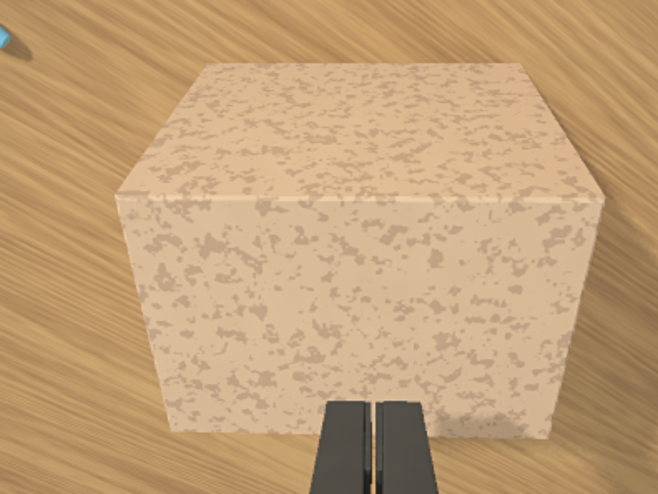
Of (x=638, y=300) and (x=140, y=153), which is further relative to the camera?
(x=638, y=300)

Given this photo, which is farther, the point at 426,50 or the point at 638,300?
the point at 638,300

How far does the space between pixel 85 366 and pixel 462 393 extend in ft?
0.668

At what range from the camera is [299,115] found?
0.174 meters

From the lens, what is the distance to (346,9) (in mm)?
203

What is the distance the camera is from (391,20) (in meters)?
0.204

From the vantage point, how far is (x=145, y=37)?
21.2 centimetres

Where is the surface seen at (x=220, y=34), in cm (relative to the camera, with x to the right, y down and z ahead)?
(-3.7, -7.2, 21.0)

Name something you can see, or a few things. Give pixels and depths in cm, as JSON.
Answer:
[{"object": "box", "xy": [361, 247], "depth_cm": 14.2}]

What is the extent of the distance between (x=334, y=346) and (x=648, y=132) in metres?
0.144

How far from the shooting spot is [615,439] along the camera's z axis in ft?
1.018

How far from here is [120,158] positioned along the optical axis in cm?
23.9

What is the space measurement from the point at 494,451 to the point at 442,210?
224mm

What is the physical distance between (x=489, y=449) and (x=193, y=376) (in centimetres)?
20.4

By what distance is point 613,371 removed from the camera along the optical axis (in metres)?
0.285

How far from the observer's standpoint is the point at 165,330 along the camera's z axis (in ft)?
0.522

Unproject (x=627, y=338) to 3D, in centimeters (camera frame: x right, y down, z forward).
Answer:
(13.1, 4.0, 27.4)
